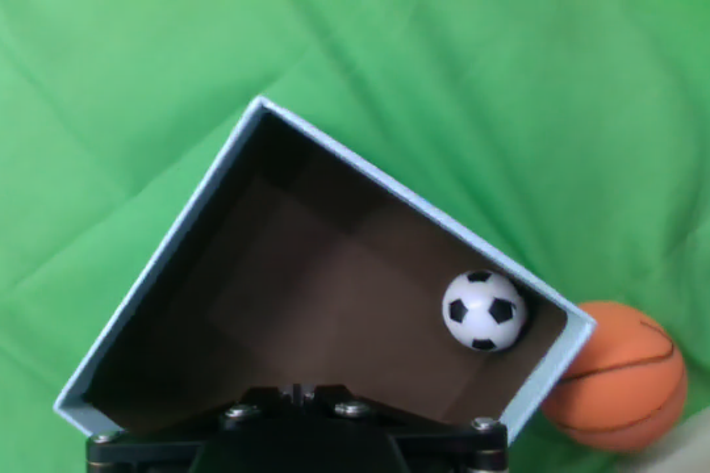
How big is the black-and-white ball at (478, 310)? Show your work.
Real span ≈ 3.4 cm
Endpoints: (443, 310), (526, 310)
Span in pixels = 526 - 443 = 83 px
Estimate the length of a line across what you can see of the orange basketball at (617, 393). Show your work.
Real span ≈ 5.4 cm
Endpoints: (597, 446), (647, 318)
Span in pixels = √((647 - 597)² + (446 - 318)²) = 137 px
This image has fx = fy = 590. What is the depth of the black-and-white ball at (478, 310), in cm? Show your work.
Distance from the camera = focal length · real span / span in pixels = 590 · 3.4 / 83 = 24.2 cm
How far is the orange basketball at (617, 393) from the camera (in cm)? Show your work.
Distance from the camera = focal length · real span / span in pixels = 590 · 5.4 / 137 = 23.3 cm
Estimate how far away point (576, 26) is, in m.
0.27
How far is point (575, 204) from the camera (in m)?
0.28
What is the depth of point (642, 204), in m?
0.27
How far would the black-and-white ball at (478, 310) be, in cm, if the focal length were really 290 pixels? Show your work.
Distance from the camera = focal length · real span / span in pixels = 290 · 3.4 / 83 = 11.9 cm
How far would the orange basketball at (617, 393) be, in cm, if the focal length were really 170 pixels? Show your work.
Distance from the camera = focal length · real span / span in pixels = 170 · 5.4 / 137 = 6.7 cm
